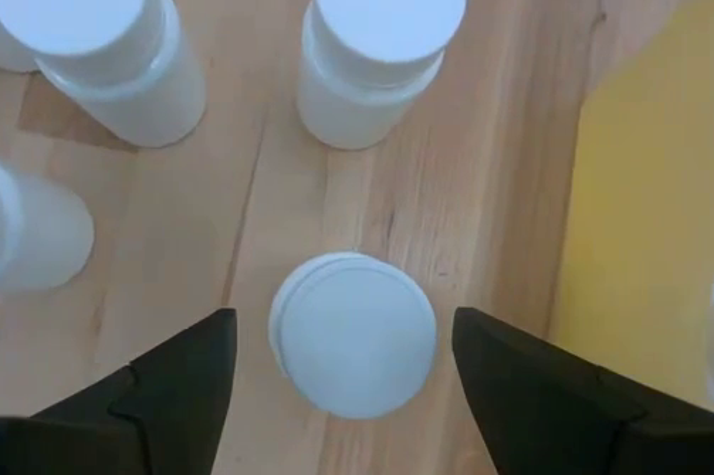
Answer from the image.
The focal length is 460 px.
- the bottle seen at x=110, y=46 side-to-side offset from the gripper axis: Left 5.4 cm
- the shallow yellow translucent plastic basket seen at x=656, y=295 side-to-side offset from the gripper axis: Right 8.9 cm
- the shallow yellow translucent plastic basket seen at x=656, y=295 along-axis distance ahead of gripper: 2.0 cm
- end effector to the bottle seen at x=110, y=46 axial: 1.7 cm
